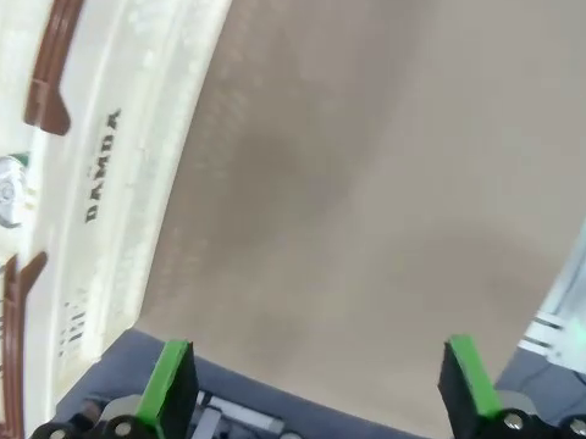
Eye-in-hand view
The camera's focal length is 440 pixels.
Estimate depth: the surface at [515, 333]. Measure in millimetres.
It's roughly 380 millimetres from the lens.
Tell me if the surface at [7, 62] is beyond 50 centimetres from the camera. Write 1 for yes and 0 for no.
0
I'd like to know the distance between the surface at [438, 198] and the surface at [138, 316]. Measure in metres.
Looks like 0.306 metres.
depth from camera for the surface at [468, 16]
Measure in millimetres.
Depth: 313 millimetres.
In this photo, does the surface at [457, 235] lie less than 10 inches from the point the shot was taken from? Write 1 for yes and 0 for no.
0
